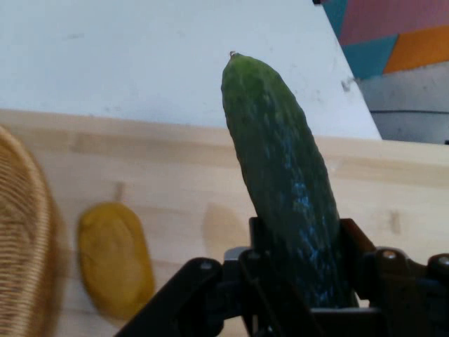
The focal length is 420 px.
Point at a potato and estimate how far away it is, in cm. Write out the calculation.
Location: (114, 259)
Opposite edges: (80, 269), (148, 254)
Size in pixels = sqrt((148 - 80)^2 + (269 - 254)^2) = 70 px
Actual size: about 5.1 cm
Depth = focal length * actual size / size in pixels = 420 * 5.1 / 70 = 30.6 cm
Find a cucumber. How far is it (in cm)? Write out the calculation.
Location: (284, 172)
Opposite edges: (250, 194), (326, 169)
Size in pixels = sqrt((326 - 250)^2 + (194 - 169)^2) = 80 px
Actual size: about 3.3 cm
Depth = focal length * actual size / size in pixels = 420 * 3.3 / 80 = 17.3 cm
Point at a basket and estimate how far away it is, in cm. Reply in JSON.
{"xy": [29, 213], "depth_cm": 38.7}
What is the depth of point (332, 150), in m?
0.411
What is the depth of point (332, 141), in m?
0.416
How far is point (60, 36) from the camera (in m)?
0.524
